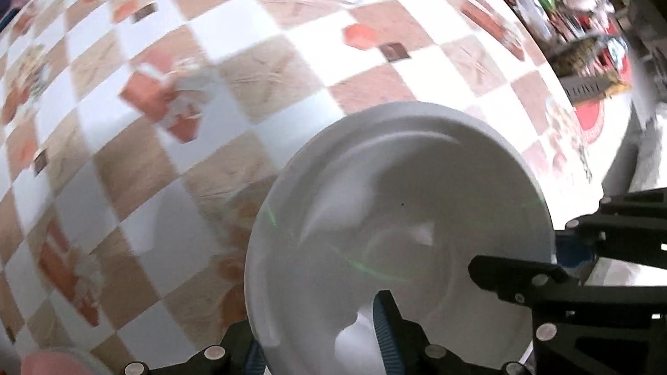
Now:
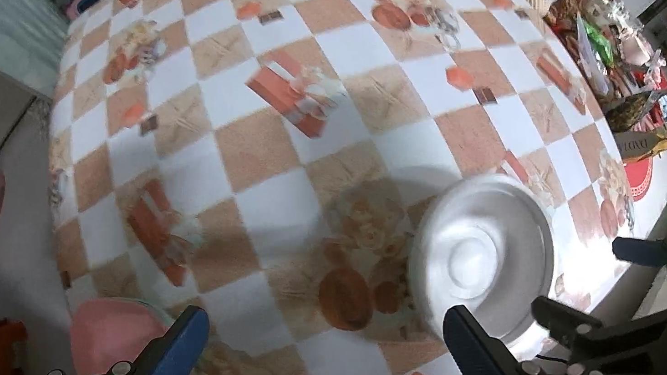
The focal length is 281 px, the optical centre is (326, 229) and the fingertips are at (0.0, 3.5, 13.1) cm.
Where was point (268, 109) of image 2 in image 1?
[140, 120]
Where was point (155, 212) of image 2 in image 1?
[59, 253]
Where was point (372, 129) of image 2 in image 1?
[252, 117]
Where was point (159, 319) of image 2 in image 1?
[87, 364]
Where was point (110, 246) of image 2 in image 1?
[33, 295]
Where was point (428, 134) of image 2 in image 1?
[322, 109]
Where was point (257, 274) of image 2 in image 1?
[158, 304]
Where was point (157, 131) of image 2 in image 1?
[48, 167]
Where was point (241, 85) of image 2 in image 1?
[114, 98]
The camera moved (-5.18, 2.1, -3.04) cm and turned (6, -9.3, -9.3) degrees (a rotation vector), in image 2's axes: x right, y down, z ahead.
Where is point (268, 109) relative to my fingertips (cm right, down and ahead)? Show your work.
Match in image 1: (140, 120)
Lens distortion: too large to triangulate
Depth ≈ 24.3 cm
Right of the camera ≈ -5.5 cm
Down from the camera ≈ -11.2 cm
From the fingertips = (right, down, depth) − fingertips = (-5.5, -11.2, 24.3) − (0.0, 3.5, 13.1) = (-5.5, -14.7, 11.2) cm
Between the fingers? no
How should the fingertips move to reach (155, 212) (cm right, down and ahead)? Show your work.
Match in image 1: (59, 253)
Lens distortion: too large to triangulate
Depth ≈ 23.5 cm
Right of the camera ≈ -16.6 cm
Down from the camera ≈ -1.6 cm
From the fingertips = (right, down, depth) − fingertips = (-16.6, -1.6, 23.5) − (0.0, 3.5, 13.1) = (-16.6, -5.1, 10.4) cm
Between the fingers? no
